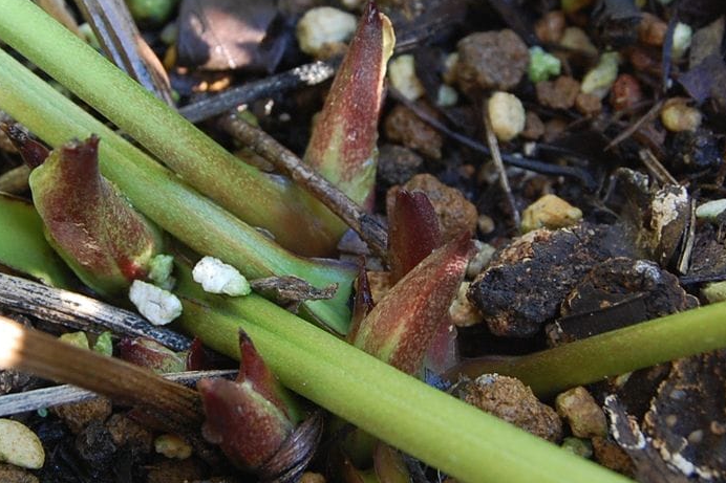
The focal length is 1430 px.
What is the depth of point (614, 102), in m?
0.251
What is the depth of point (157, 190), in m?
0.218
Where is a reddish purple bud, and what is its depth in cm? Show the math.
Pixel: (354, 111)
Edges: (339, 189), (375, 5)
Apparent size = sqrt((375 - 339)**2 + (189 - 5)**2) = 187 px
Real size ~ 2.9 cm
Depth = focal length * real size / apparent size = 1430 * 2.9 / 187 = 22.2 cm
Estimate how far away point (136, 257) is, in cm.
21.4
